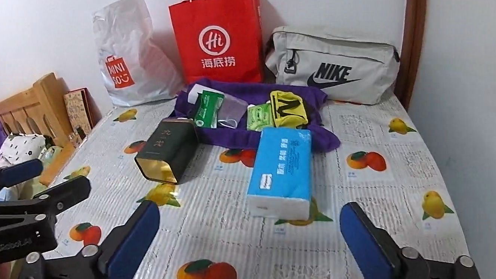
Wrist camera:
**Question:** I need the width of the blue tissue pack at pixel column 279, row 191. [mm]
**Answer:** 86 mm

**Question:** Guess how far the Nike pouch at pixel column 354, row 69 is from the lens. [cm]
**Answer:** 52.3 cm

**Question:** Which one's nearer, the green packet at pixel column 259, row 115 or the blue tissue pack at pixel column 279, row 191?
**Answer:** the blue tissue pack

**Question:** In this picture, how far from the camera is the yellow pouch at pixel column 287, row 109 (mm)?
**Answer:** 477 mm

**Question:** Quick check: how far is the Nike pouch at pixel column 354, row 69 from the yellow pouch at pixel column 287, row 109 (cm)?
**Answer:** 22.2 cm

